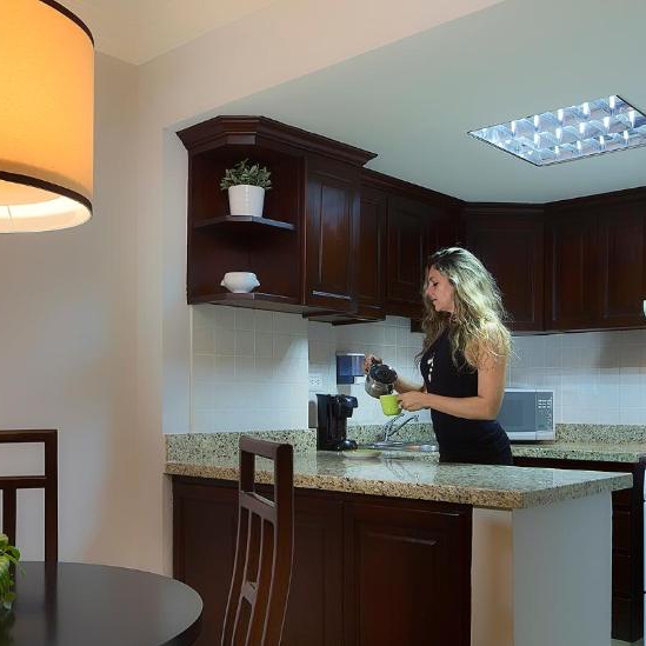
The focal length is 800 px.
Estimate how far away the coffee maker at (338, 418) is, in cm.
360.2
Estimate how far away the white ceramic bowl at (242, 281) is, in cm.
304.1
